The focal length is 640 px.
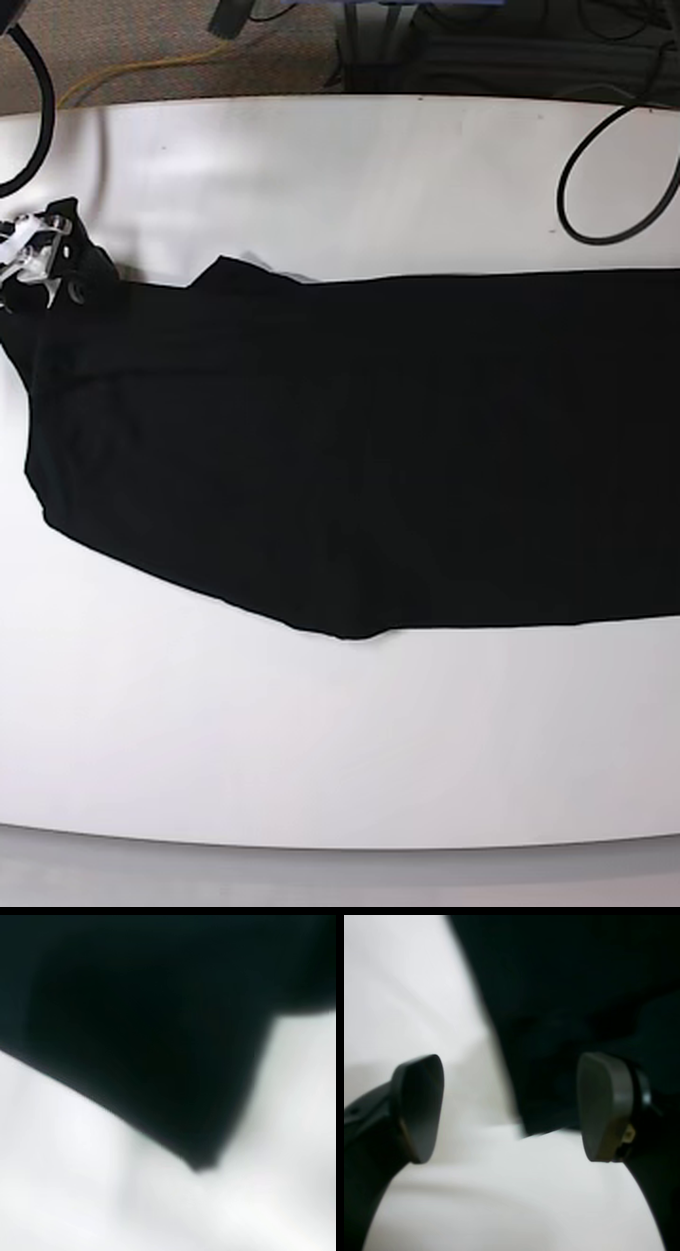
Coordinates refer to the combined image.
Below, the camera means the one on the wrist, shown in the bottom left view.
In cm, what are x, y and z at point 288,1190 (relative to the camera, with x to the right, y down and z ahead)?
(3.3, 3.0, 17.4)

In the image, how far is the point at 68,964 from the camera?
0.208 metres

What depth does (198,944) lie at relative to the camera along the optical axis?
185 mm

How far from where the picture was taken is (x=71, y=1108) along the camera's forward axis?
20.6 cm

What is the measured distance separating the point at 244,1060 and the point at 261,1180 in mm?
34

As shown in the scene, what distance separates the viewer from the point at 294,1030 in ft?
0.573

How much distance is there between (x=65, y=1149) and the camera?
20.6 centimetres

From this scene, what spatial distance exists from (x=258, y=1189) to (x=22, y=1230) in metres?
0.082

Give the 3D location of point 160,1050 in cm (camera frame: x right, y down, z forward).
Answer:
(-0.2, -0.9, 19.2)

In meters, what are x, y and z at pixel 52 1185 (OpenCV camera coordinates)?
(-0.037, 0.033, 0.207)

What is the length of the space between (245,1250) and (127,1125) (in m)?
0.052

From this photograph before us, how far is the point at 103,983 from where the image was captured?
0.202 meters

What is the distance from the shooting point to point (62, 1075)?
0.687ft

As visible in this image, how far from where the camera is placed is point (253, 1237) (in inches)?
7.01

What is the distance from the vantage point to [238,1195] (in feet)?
0.592
